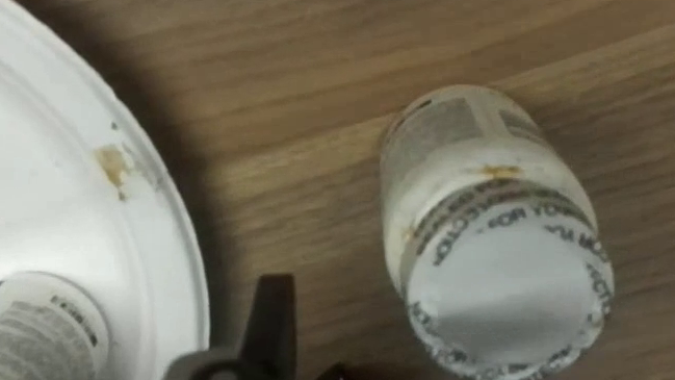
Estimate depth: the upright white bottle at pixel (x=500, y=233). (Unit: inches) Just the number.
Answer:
5.5
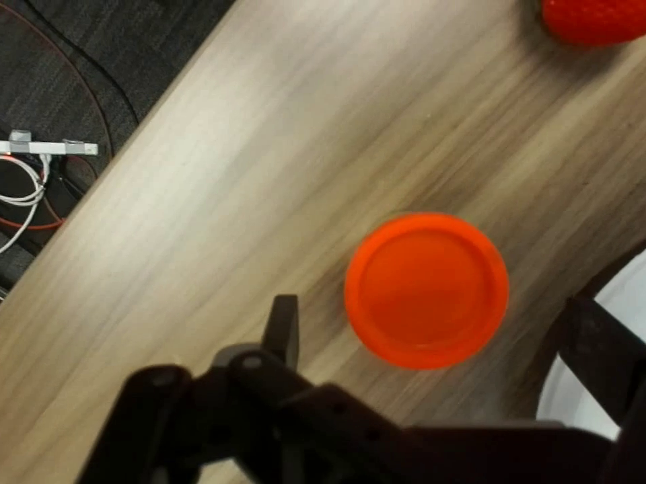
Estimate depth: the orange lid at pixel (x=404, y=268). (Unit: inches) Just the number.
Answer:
6.1
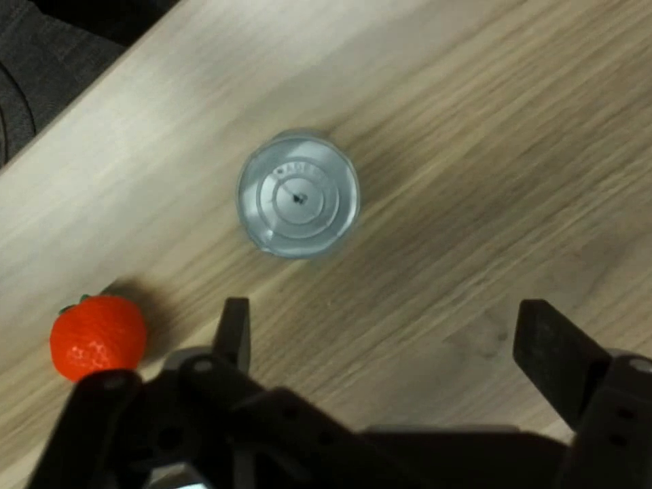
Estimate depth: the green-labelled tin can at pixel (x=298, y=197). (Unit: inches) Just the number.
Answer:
7.0
